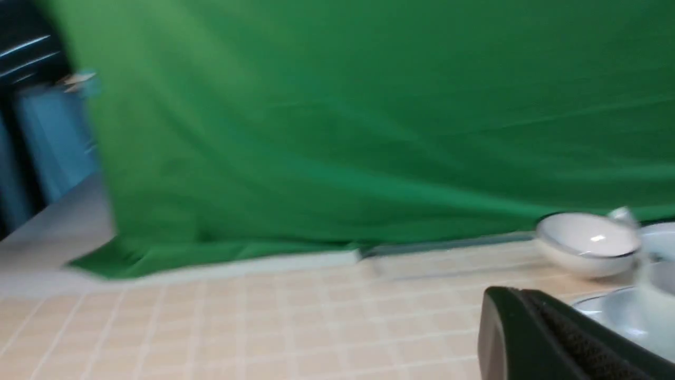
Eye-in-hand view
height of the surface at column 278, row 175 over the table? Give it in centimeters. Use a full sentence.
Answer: The surface at column 278, row 175 is 10.8 cm above the table.
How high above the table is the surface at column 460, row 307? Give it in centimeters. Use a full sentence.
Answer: Relative to the table, the height of the surface at column 460, row 307 is 0.0 cm.
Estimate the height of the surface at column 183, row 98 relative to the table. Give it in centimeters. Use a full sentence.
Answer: Relative to the table, the height of the surface at column 183, row 98 is 21.5 cm.
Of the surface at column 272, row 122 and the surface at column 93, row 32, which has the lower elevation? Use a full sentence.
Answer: Of the surface at column 272, row 122 and the surface at column 93, row 32, the surface at column 272, row 122 is lower.
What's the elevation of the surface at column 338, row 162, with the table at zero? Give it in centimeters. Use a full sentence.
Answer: The surface at column 338, row 162 is 12.0 cm above the table.
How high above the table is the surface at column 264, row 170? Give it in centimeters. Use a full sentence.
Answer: The surface at column 264, row 170 is 11.7 cm above the table.
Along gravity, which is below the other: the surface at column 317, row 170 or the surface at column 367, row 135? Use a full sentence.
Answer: The one that's lower is the surface at column 317, row 170.
